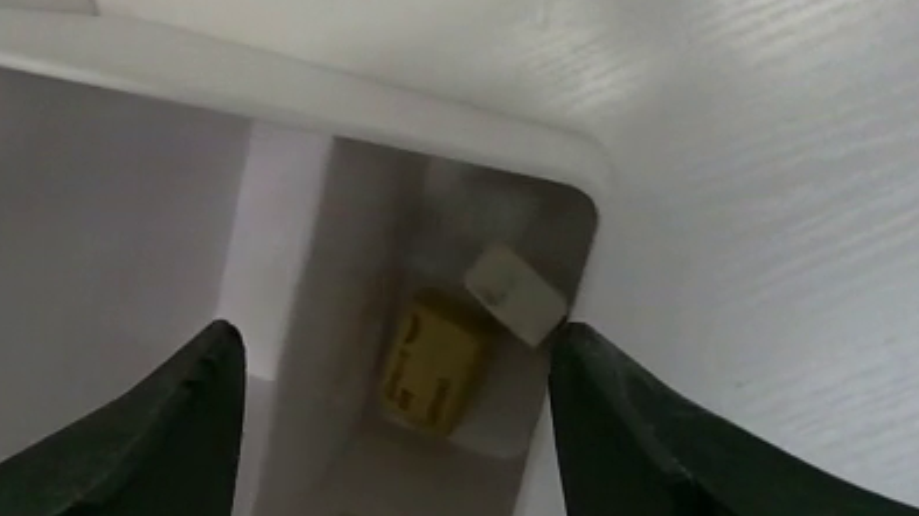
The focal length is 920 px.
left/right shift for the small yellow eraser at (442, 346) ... Right: 1 cm
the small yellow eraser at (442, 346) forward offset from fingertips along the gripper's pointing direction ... 4 cm
